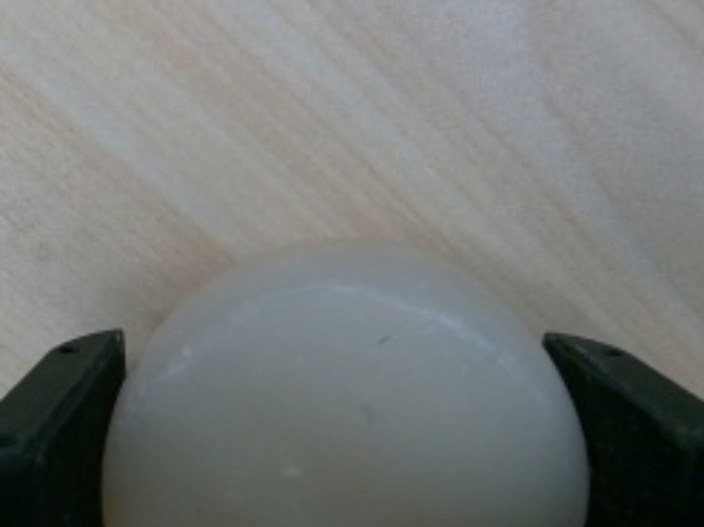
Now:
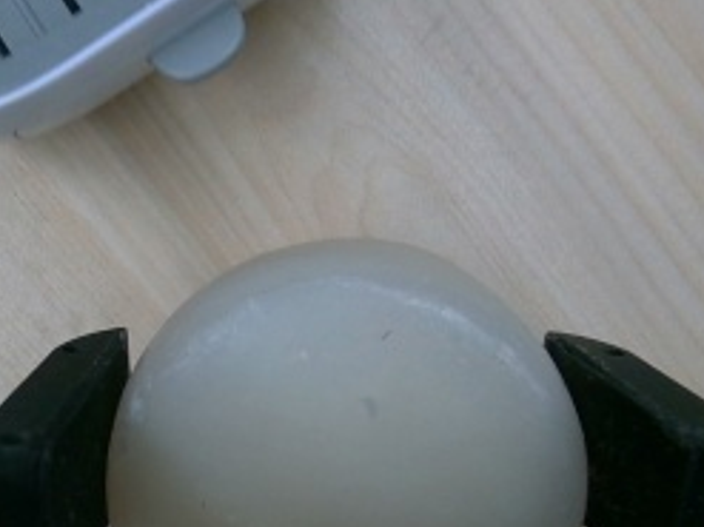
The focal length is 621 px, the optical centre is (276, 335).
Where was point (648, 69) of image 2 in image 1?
out of view
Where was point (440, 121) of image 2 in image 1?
out of view
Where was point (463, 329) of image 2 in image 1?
moved
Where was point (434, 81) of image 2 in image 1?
out of view
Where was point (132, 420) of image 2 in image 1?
moved
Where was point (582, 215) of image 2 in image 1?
out of view
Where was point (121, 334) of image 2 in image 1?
on the gripper
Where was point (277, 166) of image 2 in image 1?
out of view
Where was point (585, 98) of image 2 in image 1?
out of view
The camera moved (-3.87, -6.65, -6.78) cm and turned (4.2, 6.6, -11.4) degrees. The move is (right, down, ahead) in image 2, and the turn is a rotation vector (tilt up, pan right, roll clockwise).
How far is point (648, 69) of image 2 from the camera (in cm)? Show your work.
In image 1: out of view, so can't triangulate
Estimated depth ≈ 16.6 cm
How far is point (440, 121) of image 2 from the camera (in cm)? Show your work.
In image 1: out of view, so can't triangulate
Estimated depth ≈ 16.5 cm
